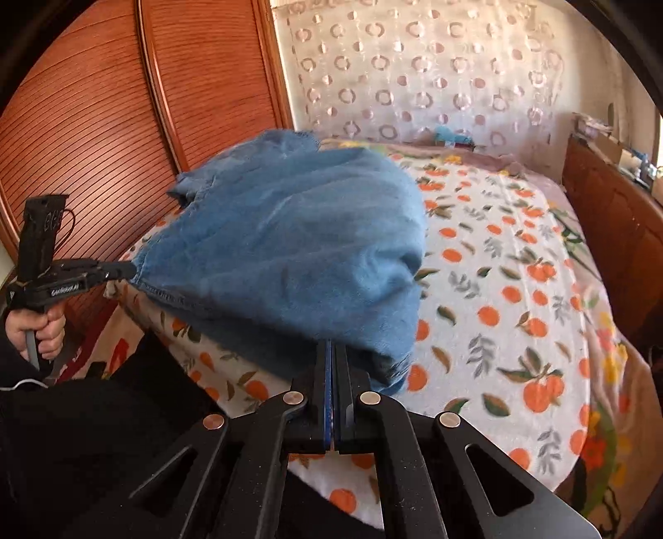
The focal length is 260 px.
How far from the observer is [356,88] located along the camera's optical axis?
179.2 centimetres

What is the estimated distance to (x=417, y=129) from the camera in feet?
6.126

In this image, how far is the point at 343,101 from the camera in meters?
1.927

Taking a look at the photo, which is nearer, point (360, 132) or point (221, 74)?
point (221, 74)

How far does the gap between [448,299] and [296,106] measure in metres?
2.609

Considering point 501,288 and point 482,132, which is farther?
point 482,132

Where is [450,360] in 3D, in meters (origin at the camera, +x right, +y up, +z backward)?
(0.090, -0.057, -0.177)

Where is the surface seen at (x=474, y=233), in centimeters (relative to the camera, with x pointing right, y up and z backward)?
(17.1, 6.2, -27.5)

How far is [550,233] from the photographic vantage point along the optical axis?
0.258 meters

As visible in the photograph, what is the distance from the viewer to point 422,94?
1619mm

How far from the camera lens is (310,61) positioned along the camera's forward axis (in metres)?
1.705

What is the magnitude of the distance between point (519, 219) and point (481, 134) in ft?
6.690

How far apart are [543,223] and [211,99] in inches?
51.17

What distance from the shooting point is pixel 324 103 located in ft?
6.547

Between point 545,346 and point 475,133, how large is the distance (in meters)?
2.241

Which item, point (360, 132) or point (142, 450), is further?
point (360, 132)

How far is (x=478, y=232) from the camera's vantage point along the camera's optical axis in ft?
0.905

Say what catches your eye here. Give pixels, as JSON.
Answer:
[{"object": "wooden wardrobe", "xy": [104, 125]}]
